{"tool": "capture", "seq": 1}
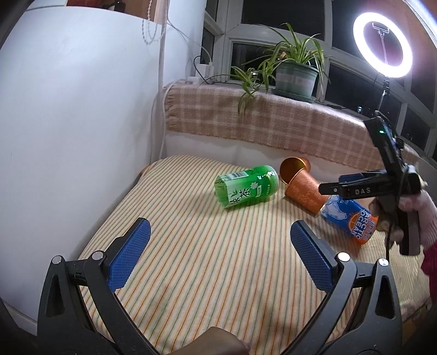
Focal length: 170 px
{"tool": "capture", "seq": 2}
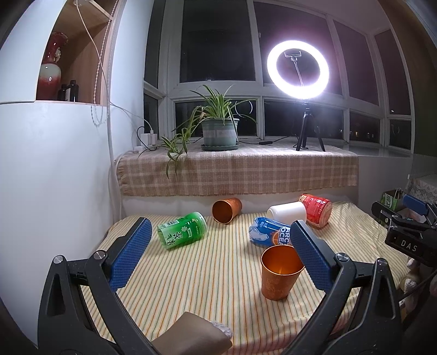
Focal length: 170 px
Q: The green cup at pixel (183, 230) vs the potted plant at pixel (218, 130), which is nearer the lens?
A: the green cup
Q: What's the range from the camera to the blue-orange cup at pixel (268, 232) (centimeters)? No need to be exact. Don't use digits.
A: thirty-five centimetres
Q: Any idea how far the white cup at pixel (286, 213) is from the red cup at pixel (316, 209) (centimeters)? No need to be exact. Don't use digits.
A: nine centimetres
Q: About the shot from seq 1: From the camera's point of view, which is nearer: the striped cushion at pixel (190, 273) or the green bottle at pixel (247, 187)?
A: the striped cushion
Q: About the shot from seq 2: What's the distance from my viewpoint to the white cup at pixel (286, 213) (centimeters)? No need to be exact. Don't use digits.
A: forty centimetres
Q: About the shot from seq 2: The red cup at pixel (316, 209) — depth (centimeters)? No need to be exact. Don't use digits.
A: thirty-nine centimetres
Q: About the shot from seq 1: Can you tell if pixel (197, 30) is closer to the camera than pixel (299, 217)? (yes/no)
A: no
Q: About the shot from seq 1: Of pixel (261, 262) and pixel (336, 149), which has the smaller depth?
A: pixel (261, 262)
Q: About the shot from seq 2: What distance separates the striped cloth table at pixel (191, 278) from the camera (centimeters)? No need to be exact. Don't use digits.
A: twenty-eight centimetres
